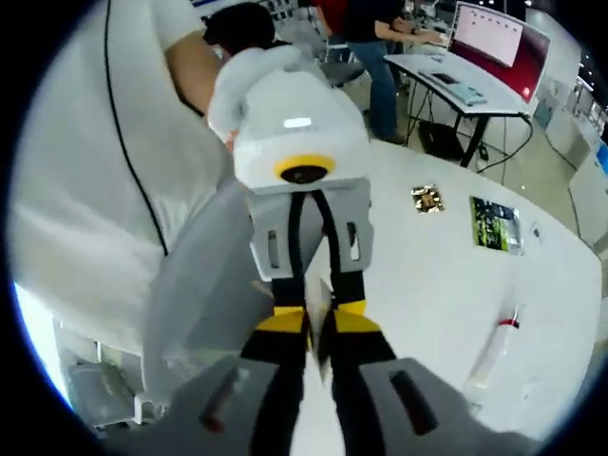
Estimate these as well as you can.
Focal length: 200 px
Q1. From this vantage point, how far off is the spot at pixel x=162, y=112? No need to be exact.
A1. 6 in

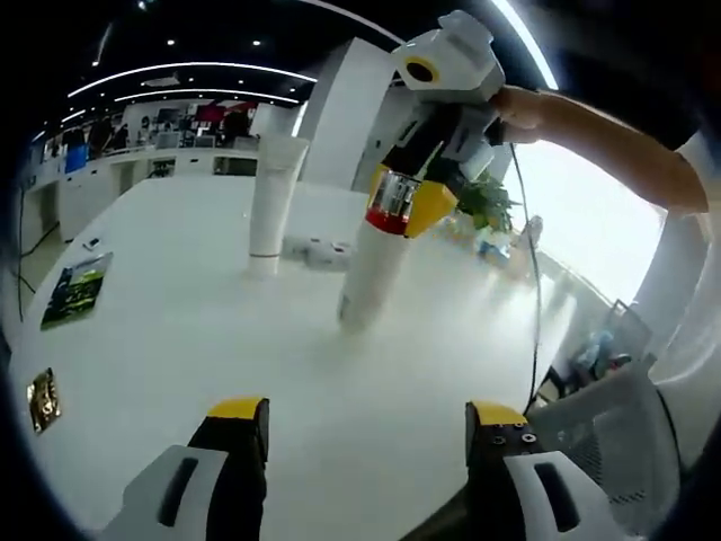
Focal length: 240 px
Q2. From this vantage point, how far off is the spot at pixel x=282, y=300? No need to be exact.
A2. 11 in

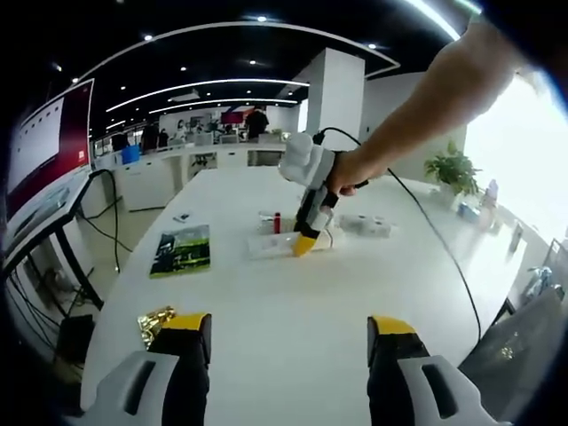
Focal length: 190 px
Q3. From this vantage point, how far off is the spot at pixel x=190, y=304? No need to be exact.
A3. 9 in

